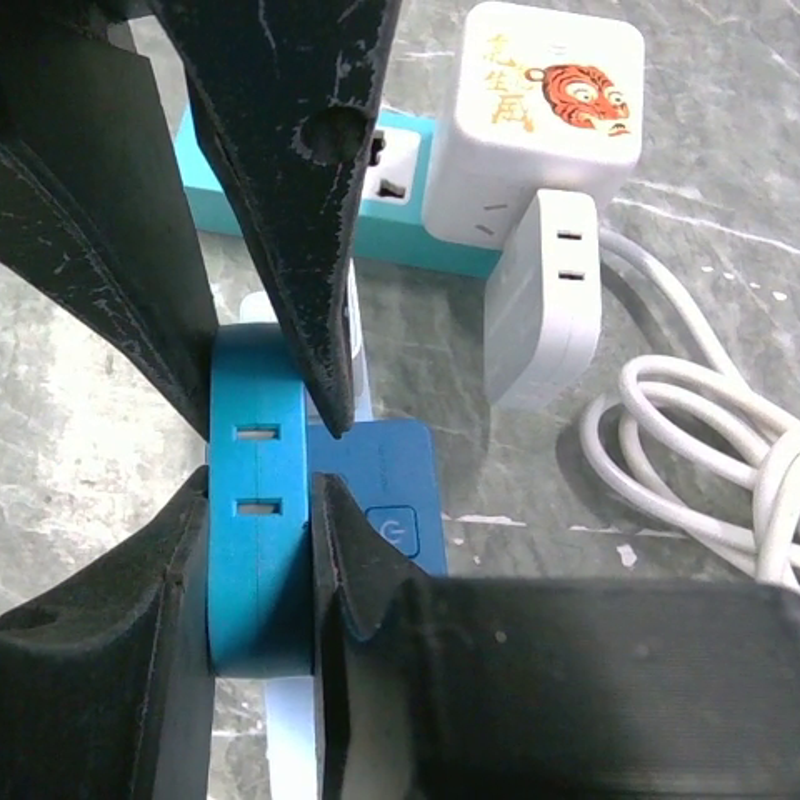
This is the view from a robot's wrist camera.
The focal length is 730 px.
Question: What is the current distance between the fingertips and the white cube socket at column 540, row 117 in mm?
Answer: 140 mm

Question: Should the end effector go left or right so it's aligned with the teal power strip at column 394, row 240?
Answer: right

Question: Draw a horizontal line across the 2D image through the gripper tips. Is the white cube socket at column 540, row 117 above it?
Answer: yes

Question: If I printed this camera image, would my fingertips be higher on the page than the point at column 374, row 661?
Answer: yes

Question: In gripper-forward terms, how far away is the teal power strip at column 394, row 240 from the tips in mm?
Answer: 147 mm

